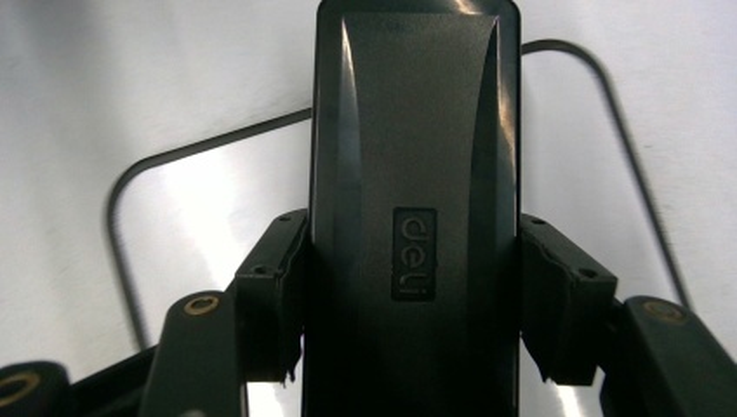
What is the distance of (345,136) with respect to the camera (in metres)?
0.08

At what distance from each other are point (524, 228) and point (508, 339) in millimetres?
23

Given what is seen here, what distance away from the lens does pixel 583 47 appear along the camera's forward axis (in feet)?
0.41

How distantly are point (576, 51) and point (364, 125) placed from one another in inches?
3.39

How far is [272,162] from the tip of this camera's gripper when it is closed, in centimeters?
4.4

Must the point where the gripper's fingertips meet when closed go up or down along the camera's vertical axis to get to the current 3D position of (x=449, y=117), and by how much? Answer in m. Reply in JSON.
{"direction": "up", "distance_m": 0.025}

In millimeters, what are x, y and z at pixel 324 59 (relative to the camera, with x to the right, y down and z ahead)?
(-9, -31, 78)

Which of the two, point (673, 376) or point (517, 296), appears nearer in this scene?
point (673, 376)

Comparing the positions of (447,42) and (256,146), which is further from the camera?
(256,146)

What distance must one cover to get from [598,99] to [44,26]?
180mm

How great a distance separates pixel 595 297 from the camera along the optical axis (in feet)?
0.20

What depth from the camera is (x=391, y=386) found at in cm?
7.4

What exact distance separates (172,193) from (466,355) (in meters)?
0.10

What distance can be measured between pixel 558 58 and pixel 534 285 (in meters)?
0.09

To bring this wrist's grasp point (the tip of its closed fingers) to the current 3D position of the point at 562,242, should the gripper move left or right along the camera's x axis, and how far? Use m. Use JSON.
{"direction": "right", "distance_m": 0.030}

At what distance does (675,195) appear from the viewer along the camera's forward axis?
12.1 centimetres

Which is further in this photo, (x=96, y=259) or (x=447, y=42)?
(x=96, y=259)

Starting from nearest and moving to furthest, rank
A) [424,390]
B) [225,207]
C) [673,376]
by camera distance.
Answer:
[673,376]
[424,390]
[225,207]

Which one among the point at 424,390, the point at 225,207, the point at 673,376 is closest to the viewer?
the point at 673,376

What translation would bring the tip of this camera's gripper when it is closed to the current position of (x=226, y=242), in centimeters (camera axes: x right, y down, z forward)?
(-5.2, 0.4, 0.2)

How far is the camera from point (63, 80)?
0.395ft

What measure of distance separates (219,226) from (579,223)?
0.363 ft

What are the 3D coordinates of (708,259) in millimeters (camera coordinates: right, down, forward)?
(109, 16, 120)

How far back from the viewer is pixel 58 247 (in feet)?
0.38

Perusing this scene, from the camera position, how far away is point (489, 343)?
7.4cm

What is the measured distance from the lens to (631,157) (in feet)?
0.39

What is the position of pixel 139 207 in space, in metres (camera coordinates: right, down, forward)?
(-0.070, 0.000, 0.116)
